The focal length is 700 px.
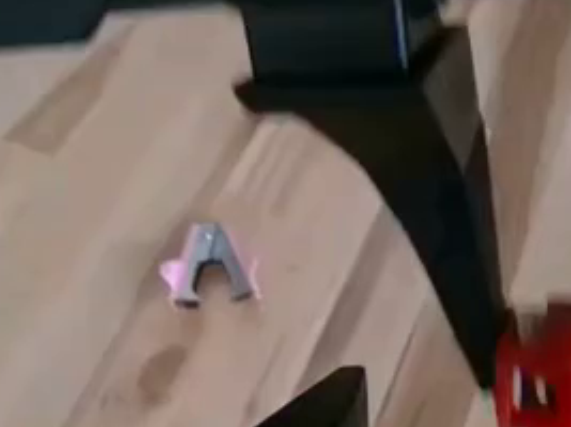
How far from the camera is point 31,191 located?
0.42m

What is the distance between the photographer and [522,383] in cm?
11.2

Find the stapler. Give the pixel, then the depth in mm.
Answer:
(550, 385), 109 mm

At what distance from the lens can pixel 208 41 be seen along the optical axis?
47.7 centimetres

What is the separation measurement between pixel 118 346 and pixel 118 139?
5.11 inches

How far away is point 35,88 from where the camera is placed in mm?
462

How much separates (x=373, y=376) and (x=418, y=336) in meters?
0.03

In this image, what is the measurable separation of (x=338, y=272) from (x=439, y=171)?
11.08 inches

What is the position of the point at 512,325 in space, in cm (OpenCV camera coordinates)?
(4.3, 2.1, 12.6)

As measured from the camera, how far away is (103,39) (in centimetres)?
48.1

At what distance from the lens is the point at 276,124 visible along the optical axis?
441 mm

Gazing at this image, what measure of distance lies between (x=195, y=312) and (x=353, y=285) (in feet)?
0.28

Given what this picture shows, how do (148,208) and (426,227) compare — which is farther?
(148,208)

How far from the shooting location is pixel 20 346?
0.38 meters

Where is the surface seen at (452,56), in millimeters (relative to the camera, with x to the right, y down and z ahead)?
(28, -27, 116)

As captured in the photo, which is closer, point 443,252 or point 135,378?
point 443,252

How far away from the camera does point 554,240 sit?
0.39 meters

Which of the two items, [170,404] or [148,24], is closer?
[170,404]
